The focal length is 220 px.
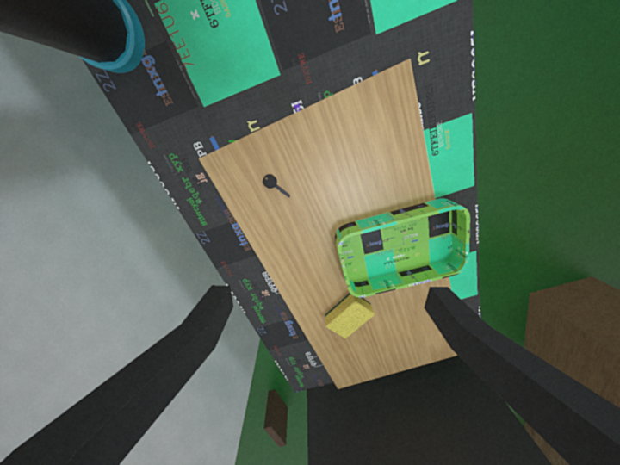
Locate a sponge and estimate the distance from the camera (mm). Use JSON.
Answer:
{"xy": [349, 315], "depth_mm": 459}

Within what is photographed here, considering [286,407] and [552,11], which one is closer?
[552,11]

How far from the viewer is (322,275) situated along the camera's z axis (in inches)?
18.01

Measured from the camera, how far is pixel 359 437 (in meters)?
0.600

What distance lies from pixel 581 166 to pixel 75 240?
196.1cm

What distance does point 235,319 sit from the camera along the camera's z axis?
741 mm

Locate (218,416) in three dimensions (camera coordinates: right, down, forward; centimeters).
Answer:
(-22.2, 44.5, 53.6)

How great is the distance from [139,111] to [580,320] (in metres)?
2.099

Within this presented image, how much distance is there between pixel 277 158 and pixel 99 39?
23.2cm

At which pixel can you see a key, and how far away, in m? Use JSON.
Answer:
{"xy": [272, 183], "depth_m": 0.372}

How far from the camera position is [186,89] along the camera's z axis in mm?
317

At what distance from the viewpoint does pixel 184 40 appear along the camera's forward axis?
11.58 inches

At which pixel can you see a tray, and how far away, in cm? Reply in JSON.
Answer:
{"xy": [404, 247], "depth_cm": 43.2}

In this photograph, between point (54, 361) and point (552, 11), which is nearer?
point (54, 361)

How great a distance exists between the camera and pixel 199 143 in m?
0.347

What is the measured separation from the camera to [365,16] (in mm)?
290

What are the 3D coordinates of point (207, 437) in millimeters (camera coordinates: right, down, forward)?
(-225, 453, 489)

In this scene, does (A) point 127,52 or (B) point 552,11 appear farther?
(B) point 552,11

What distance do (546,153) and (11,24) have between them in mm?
1699

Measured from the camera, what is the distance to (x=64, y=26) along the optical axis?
0.207 m
